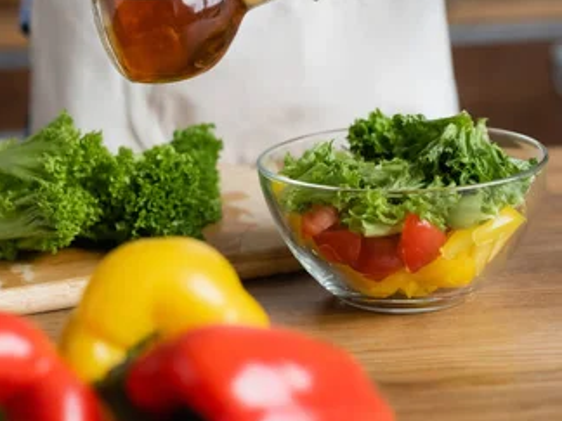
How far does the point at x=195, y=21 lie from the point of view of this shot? approx. 1.177 m
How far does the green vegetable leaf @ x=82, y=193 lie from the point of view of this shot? approx. 1.240 m
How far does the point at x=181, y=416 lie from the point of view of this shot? approx. 0.868 m
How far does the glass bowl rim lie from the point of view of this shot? approx. 1.126 m
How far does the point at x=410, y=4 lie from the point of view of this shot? approx. 1.629 m
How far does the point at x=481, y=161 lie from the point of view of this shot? approx. 1.159 m
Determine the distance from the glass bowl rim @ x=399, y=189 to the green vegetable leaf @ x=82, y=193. approx. 0.208 m
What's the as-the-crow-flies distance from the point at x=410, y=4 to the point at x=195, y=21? approx. 0.481 m
